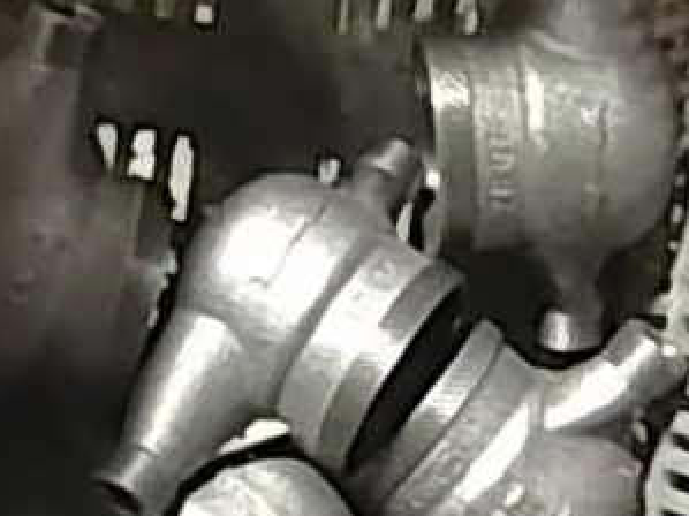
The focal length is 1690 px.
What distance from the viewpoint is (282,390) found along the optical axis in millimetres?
539

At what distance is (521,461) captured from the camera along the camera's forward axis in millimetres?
547

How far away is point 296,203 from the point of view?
0.55 m

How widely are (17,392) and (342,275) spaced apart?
11.5 centimetres

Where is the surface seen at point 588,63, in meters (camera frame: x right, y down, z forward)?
(0.080, -0.064, 0.554)

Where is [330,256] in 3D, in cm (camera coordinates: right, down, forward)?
(-0.5, 0.0, 53.8)

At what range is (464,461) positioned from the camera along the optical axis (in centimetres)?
54.3

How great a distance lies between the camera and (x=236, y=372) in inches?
21.10

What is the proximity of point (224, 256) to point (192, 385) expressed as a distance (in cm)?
4.2

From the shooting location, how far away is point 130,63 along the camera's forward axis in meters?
0.61

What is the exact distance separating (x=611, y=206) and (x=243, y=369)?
132 mm

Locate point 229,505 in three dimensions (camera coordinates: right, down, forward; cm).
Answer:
(-3.6, 7.8, 53.3)

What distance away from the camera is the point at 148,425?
53.3cm

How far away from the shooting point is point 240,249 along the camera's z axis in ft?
1.76

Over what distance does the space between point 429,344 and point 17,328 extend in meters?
0.13

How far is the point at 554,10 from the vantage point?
557 millimetres
